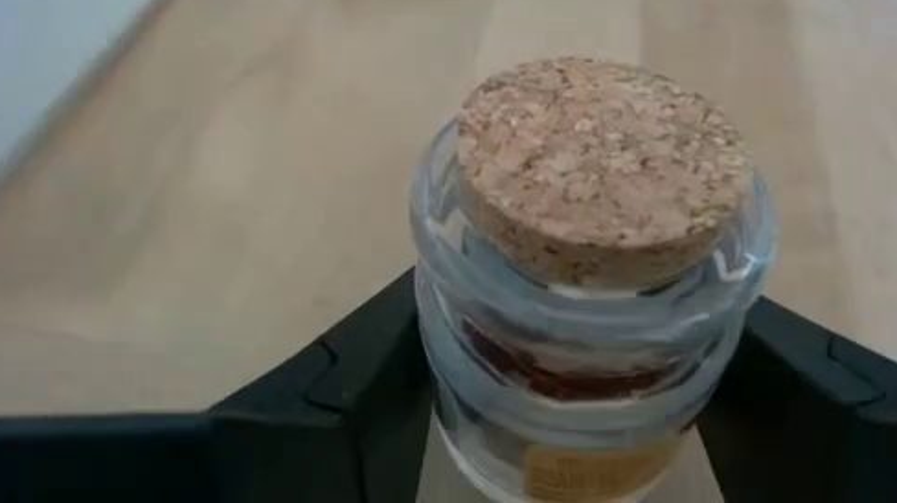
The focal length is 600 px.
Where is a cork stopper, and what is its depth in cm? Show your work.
Pixel: (605, 160)
Endpoints: (458, 155), (744, 196)
Apparent span = √((744 - 458)² + (196 - 155)²) = 289 px
Physical span ≈ 2.8 cm
Depth = focal length · physical span / apparent span = 600 · 2.8 / 289 = 5.8 cm
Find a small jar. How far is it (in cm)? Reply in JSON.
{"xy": [576, 366], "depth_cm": 5.9}
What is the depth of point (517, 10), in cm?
18.4
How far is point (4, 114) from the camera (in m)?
0.133
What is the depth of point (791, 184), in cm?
15.0
